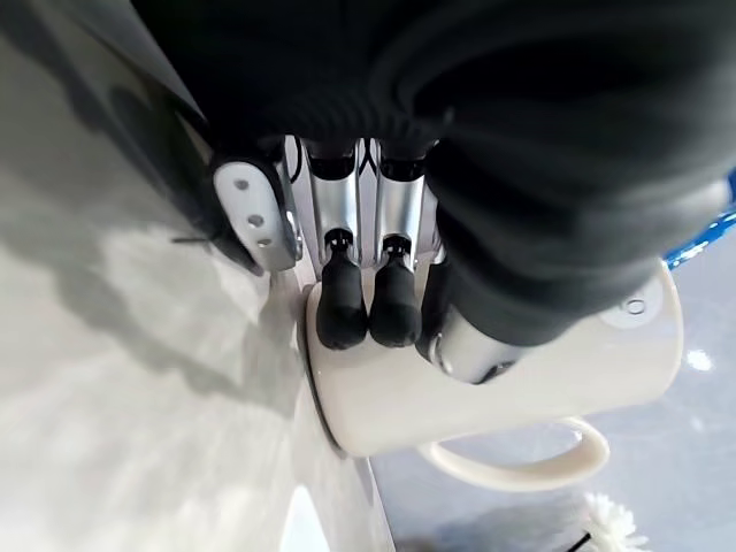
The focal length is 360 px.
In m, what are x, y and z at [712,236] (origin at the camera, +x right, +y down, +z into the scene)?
(0.186, -0.034, 0.200)

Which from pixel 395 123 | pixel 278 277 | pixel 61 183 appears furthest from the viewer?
pixel 278 277

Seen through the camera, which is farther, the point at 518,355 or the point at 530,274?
the point at 518,355

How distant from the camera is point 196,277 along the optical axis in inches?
3.20

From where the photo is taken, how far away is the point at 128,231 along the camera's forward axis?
6.3 cm

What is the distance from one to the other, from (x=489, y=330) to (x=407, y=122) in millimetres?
48

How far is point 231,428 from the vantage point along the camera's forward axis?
3.22 inches

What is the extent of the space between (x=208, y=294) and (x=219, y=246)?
1.7 centimetres

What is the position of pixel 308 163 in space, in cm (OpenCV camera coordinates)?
(-2.3, -4.6, 12.4)

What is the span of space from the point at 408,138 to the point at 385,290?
0.06 meters

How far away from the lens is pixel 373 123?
77mm

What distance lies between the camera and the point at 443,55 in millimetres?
55

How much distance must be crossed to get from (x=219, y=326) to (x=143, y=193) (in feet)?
0.11

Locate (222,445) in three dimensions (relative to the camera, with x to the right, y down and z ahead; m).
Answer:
(-0.032, 0.031, 0.076)

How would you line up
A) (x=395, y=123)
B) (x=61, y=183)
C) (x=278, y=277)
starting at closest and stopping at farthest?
(x=61, y=183), (x=395, y=123), (x=278, y=277)

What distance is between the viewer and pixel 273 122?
77 millimetres

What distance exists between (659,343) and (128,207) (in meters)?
0.18

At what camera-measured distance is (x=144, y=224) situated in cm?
6.7

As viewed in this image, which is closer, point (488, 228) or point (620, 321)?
point (488, 228)

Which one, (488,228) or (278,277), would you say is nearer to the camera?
(488,228)

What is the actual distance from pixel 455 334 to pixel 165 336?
2.60 inches

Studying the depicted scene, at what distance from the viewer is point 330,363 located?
0.16m

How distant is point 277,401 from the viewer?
11.4 centimetres
